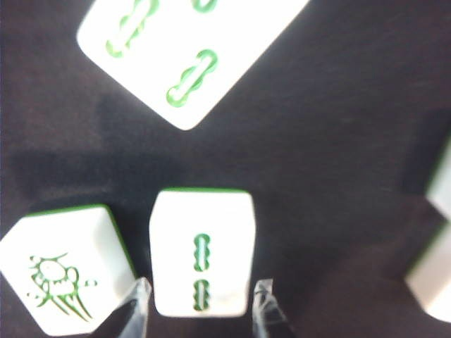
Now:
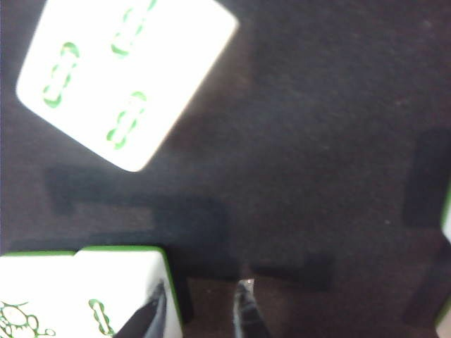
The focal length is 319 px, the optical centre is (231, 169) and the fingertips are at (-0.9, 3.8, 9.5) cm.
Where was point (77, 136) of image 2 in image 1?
[135, 91]
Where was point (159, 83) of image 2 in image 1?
[232, 43]
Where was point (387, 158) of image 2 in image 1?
[397, 132]
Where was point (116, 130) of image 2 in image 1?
[178, 87]
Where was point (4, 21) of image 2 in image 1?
out of view
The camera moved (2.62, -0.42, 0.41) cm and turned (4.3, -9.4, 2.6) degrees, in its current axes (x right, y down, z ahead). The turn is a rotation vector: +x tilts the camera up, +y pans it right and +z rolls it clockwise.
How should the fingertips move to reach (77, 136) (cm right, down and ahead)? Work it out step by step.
Same point in image 1: (135, 91)
Lens distortion: small
With the camera's turn undone = (135, 91) rotated by (-4.3, 9.4, -2.6) degrees = (188, 121)
Disparity in x = 188 - 77 = 111 px
Pixels from centre = 188 - 231 = -43 px
Depth = (focal length * move right - pixels from centre * move ahead) / disparity = (319 * 2.62 - (-43) * 0.41) / 111 = (835.78 - (-17.63)) / 111 = 853.41 / 111 = 7.7 cm
Right of the camera = (x - centre x) * depth / focal length = (77 - 231) * 7.7 / 319 = -3.7 cm
Down from the camera = (y - centre y) * depth / focal length = (136 - 169) * 7.7 / 319 = -0.8 cm
Offset = (right, down, depth) - fingertips = (-3.7, -0.8, 7.7) - (-0.9, 3.8, 9.5) = (-2.8, -4.6, -1.8) cm
Between the fingers? no
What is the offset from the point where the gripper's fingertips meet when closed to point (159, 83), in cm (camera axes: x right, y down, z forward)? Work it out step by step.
Same point in image 1: (232, 43)
Lens distortion: small
With the camera's turn undone = (232, 43) rotated by (-4.3, 9.4, -2.6) degrees = (279, 67)
Disparity in x = 279 - 159 = 120 px
Pixels from centre = 279 - 231 = 48 px
Depth = (focal length * move right - pixels from centre * move ahead) / disparity = (319 * 2.62 - 48 * 0.41) / 120 = (835.78 - 19.68) / 120 = 816.1 / 120 = 6.8 cm
Right of the camera = (x - centre x) * depth / focal length = (159 - 231) * 6.8 / 319 = -1.5 cm
Down from the camera = (y - centre y) * depth / focal length = (83 - 169) * 6.8 / 319 = -1.8 cm
Offset = (right, down, depth) - fingertips = (-1.5, -1.8, 6.8) - (-0.9, 3.8, 9.5) = (-0.6, -5.6, -2.7) cm
Between the fingers? no
